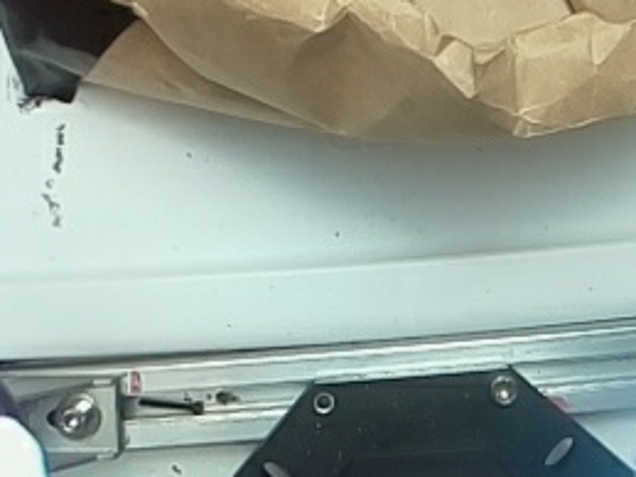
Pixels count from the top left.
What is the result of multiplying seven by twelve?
Eighty-four.
Is the separation between the surface at column 219, row 311 and the camera under 20 centimetres? Write 1 for yes and 0 for no.
0
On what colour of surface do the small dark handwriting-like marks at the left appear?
On the white surface.
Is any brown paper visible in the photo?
Yes, it is.
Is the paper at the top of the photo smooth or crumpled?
It is crumpled.
